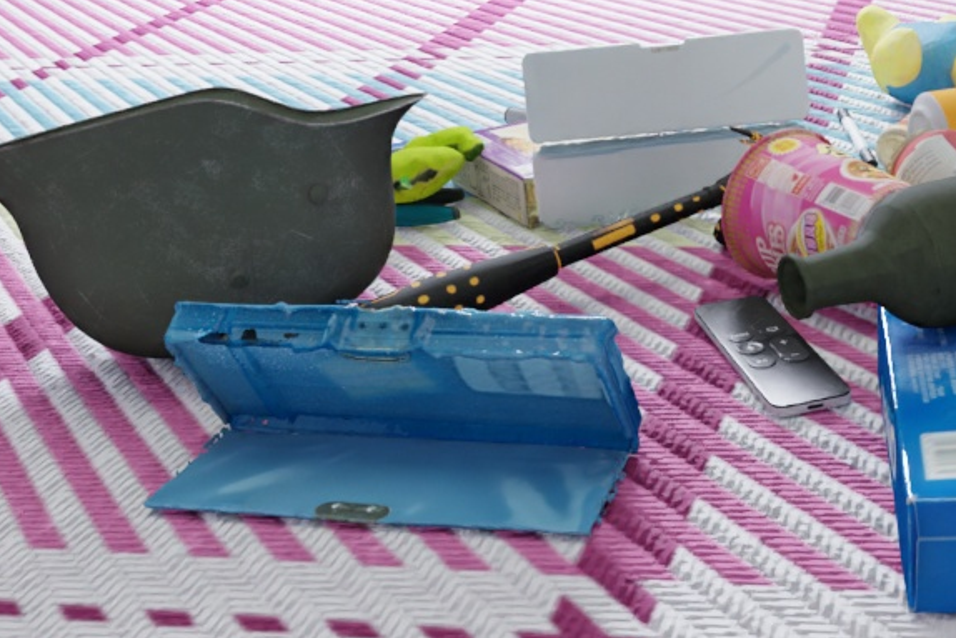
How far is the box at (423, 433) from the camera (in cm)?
73.9
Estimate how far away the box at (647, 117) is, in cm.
106.6
